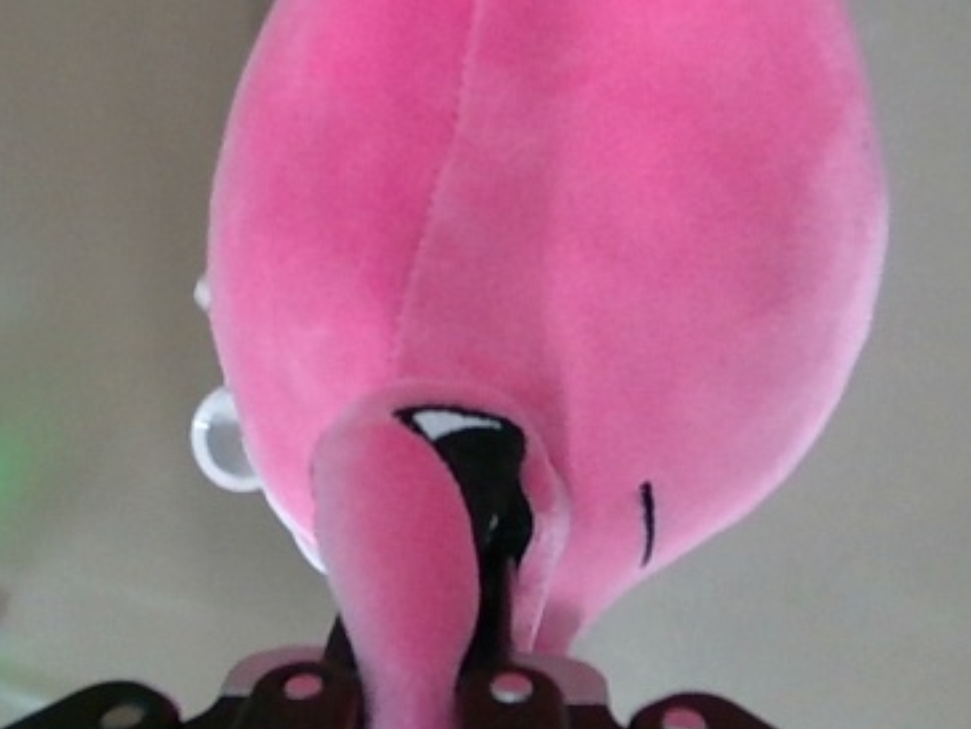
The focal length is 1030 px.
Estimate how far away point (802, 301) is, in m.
0.166
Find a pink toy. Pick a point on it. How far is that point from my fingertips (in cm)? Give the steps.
Where the fingertips would meet: pixel (432, 656), depth ≈ 16.4 cm
Pink toy: pixel (552, 195), depth ≈ 15.3 cm
Ahead = object depth − fingertip depth = 15.3 − 16.4 = -1.1 cm
Right of the fingertips ≈ 1.8 cm
Down from the fingertips ≈ -7.3 cm
Distance = √(ahead² + right² + down²) = √((-1.1)² + 1.8² + (-7.3)²) = 7.6 cm
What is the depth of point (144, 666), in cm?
95.3
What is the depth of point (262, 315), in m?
0.160
